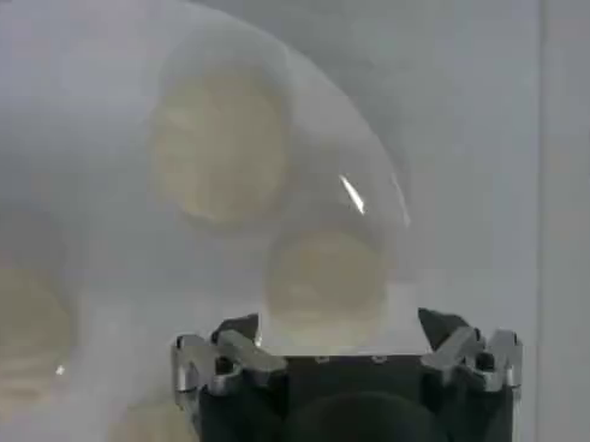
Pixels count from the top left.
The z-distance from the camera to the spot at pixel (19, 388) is 8.4 inches.
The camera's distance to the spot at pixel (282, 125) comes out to 10.1 inches.
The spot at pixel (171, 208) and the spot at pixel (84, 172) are 1.9 inches apart.
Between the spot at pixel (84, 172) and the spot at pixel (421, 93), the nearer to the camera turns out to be the spot at pixel (84, 172).
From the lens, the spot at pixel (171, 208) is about 9.2 inches away.
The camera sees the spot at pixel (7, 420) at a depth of 8.3 inches.
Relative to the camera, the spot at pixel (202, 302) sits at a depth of 9.5 inches.
